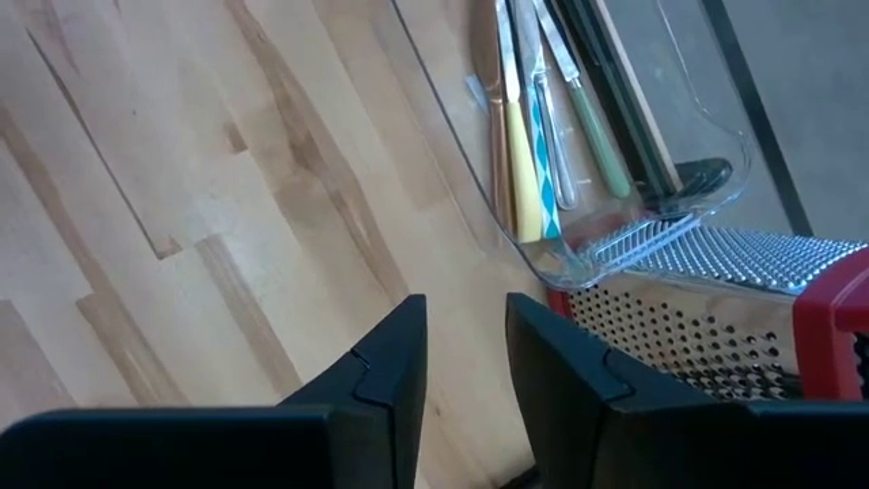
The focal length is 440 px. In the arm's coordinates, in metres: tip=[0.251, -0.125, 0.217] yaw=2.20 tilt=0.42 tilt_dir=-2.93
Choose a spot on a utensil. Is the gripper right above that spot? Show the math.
Utensil: pixel (530, 222)
Where the gripper would land: (391, 274)
Gap right in the picture ≈ 0.105 m
Gap up in the picture ≈ 0.041 m
Picture right, in the arm's axes = (cos(yaw), sin(yaw)) = (cos(2.20), sin(2.20)) = (-0.589, 0.808)
Picture up, in the arm's axes = (-sin(yaw), cos(yaw)) = (-0.808, -0.589)
Move = gap right · picture right + gap up · picture up = 0.105 · (-0.589, 0.808) + 0.041 · (-0.808, -0.589) = (-0.095, 0.061) m
New position = tip + move = (0.251, -0.125) + (-0.095, 0.061) = (0.156, -0.064) m
Length of the move = √((-0.095)² + 0.061²) = 0.113 m
Lined up (within 0.02 m)? 0.113 ≥ 0.02, so no
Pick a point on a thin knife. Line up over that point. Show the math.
Thin knife: pixel (599, 140)
Where the gripper would land: (391, 274)
Gap right in the picture ≈ 0.169 m
Gap up in the picture ≈ 0.110 m
Picture right, in the arm's axes = (cos(yaw), sin(yaw)) = (cos(2.20), sin(2.20)) = (-0.589, 0.808)
Picture up, in the arm's axes = (-sin(yaw), cos(yaw)) = (-0.808, -0.589)
Move = gap right · picture right + gap up · picture up = 0.169 · (-0.589, 0.808) + 0.110 · (-0.808, -0.589) = (-0.188, 0.072) m
New position = tip + move = (0.251, -0.125) + (-0.188, 0.072) = (0.063, -0.053) m
Length of the move = √((-0.188)² + 0.072²) = 0.201 m
Already lined up (within 0.02 m)? 0.201 ≥ 0.02, so no
